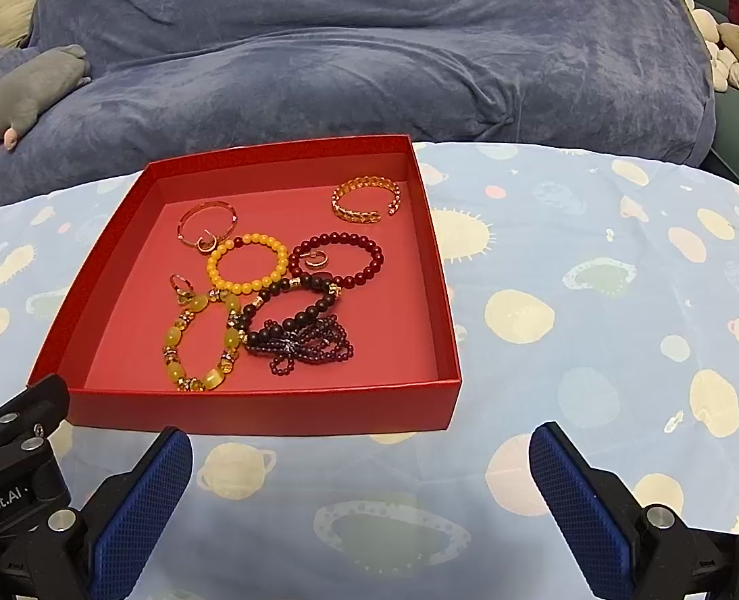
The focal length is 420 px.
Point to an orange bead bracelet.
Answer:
[248, 266]

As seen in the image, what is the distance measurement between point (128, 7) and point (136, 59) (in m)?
0.216

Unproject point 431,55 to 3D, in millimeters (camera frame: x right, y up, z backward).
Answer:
(132, 517, -771)

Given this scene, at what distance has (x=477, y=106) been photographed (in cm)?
76.7

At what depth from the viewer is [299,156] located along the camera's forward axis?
344 millimetres

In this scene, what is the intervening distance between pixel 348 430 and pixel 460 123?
0.748 meters

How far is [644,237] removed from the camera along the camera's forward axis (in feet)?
1.017

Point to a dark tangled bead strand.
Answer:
(302, 344)

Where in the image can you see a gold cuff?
(366,199)

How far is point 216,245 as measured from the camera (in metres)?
0.316

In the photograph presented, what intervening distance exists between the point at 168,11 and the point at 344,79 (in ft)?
2.487

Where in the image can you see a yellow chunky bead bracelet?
(200, 344)

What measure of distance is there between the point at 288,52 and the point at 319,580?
0.966 m

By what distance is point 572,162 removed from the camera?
39.2 cm

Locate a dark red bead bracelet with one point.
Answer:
(339, 260)

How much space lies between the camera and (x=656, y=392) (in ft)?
0.700

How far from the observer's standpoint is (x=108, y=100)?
0.786 m

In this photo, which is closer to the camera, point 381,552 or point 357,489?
point 381,552

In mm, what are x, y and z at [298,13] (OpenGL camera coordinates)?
(-188, 786, -941)

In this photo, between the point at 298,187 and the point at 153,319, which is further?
the point at 298,187

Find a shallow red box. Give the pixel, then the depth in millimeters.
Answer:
(265, 415), 191 millimeters

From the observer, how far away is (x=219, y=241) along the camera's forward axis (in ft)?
1.062

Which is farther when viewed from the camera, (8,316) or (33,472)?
(8,316)
